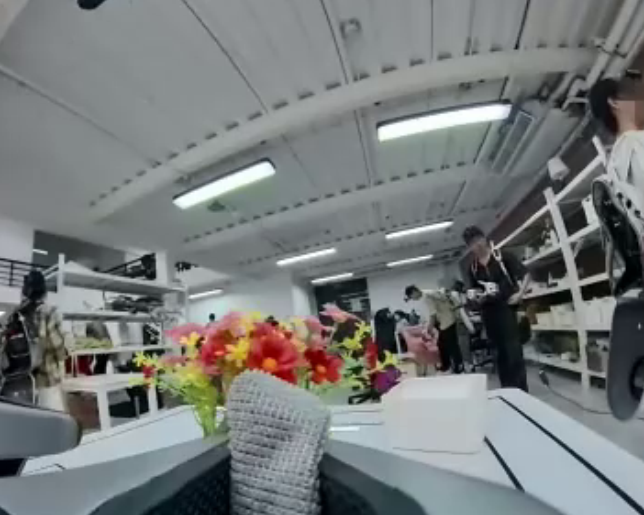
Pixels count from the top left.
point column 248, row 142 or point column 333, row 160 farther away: Point column 333, row 160.
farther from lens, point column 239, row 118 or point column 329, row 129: Point column 329, row 129.
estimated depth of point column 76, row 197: 266 centimetres.
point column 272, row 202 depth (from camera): 418 centimetres.
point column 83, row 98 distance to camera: 160 centimetres.
